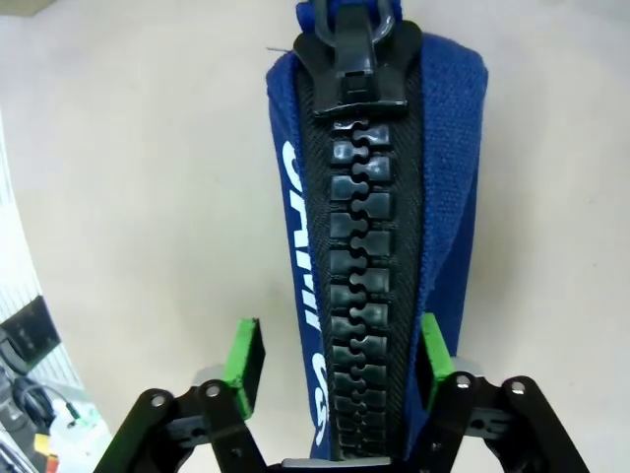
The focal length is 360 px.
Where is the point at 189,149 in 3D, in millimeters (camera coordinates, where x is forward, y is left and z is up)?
(168, 63, 48)

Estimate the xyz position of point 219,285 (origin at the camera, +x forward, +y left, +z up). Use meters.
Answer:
(0.193, 0.053, -0.022)

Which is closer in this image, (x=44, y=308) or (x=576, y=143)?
(x=576, y=143)

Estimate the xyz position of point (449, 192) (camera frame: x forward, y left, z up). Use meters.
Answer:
(0.081, -0.032, 0.012)

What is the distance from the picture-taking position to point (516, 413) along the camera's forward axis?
3.22 inches

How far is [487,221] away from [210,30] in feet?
0.53

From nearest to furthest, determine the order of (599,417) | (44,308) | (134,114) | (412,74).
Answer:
(412,74), (134,114), (599,417), (44,308)

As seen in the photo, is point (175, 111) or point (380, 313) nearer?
point (380, 313)

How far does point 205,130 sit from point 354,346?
128 mm

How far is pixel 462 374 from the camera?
0.318 feet

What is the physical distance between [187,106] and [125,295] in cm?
12.6

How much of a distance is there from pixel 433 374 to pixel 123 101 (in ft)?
0.63

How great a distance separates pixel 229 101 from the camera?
157 millimetres

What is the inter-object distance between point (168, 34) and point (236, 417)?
0.559 ft

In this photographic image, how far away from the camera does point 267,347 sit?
0.20m

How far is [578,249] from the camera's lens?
6.11 inches

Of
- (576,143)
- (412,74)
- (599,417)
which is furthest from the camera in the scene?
(599,417)

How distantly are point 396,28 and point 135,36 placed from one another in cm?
14.5

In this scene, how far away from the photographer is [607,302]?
0.531 feet

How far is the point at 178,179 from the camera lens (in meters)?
0.17

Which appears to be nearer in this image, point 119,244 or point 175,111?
point 175,111

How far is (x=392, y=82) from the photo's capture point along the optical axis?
72mm

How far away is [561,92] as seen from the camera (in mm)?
130
